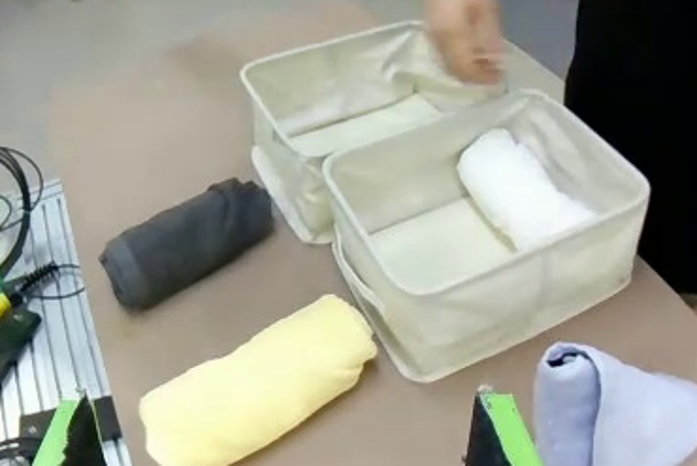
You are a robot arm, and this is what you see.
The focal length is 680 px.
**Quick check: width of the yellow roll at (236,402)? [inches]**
3.5

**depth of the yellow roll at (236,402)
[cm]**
60.1

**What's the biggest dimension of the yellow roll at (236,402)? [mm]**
234

